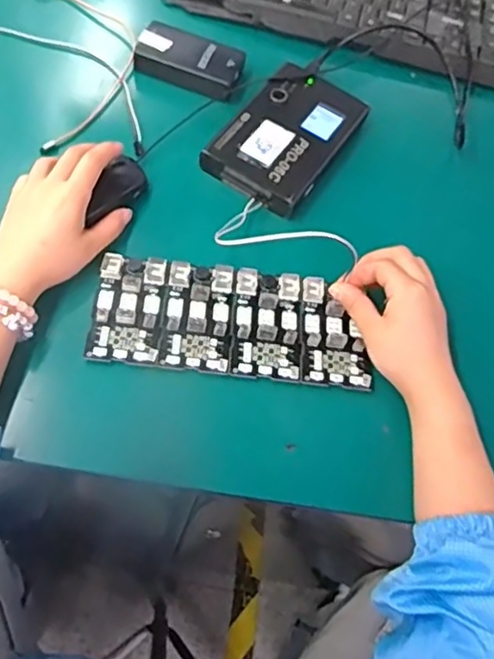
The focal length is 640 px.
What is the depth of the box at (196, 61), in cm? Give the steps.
Edges: (136, 43), (239, 79)
True size ~ 10.9 cm
Size in the image = sqrt((239 - 136)**2 + (79 - 43)**2) = 109 px
Distance from the camera = focal length * true size / size in the image = 640 * 10.9 / 109 = 64.0 cm
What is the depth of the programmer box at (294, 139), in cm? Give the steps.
Edges: (325, 80), (240, 192)
True size ~ 13.3 cm
Size in the image = sqrt((325 - 240)**2 + (192 - 80)**2) = 141 px
Distance from the camera = focal length * true size / size in the image = 640 * 13.3 / 141 = 60.4 cm
